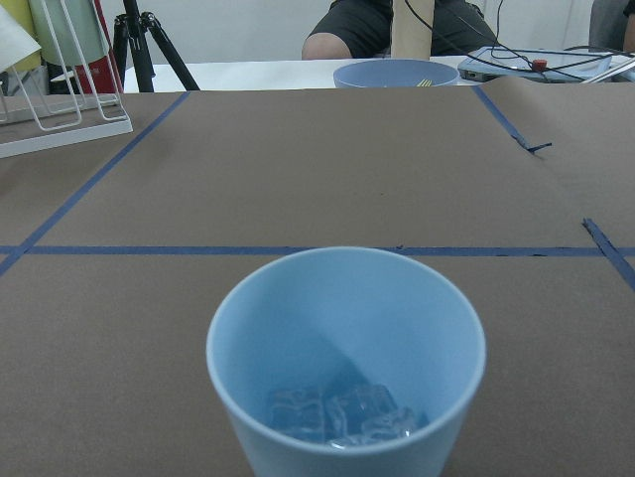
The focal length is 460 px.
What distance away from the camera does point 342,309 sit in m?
0.171

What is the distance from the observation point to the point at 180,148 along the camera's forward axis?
0.482 metres

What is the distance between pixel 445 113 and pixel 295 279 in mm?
442

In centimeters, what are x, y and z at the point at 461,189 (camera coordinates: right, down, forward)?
(11.9, -4.3, 38.1)

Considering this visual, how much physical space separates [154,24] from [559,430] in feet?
2.701

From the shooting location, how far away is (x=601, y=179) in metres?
0.387

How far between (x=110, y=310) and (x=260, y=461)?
19.2 cm

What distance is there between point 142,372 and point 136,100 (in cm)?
50.9

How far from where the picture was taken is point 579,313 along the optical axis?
0.832ft

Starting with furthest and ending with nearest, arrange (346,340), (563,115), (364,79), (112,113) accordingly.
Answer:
(364,79) → (112,113) → (563,115) → (346,340)

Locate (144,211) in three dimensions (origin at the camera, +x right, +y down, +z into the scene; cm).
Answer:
(-14.0, -2.4, 37.1)

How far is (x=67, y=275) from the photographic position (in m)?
0.302

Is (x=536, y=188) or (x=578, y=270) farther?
(x=536, y=188)

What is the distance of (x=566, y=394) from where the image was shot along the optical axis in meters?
0.210

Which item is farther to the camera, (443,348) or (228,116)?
(228,116)

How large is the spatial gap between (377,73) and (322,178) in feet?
1.544

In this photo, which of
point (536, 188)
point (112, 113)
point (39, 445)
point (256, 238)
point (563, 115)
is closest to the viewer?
point (39, 445)

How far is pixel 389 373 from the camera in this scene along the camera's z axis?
6.96 inches

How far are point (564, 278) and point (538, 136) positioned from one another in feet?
0.795

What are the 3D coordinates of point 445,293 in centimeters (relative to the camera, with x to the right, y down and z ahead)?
(3.9, 1.6, 14.2)

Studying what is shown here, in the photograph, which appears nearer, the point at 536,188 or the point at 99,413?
the point at 99,413

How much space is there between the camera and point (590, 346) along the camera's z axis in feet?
0.766

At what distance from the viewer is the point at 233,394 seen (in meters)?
0.134
